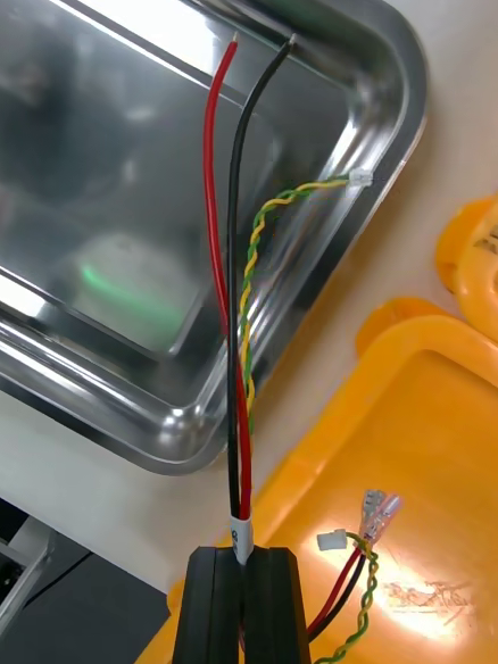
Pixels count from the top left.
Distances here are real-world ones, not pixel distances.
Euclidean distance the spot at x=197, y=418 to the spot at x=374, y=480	116 mm
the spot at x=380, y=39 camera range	182 mm
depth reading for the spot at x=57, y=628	886 mm
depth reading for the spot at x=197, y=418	273 mm
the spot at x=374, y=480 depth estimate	275 mm
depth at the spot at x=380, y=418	263 mm
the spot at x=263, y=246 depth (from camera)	243 mm
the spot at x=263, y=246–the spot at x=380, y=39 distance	104 mm
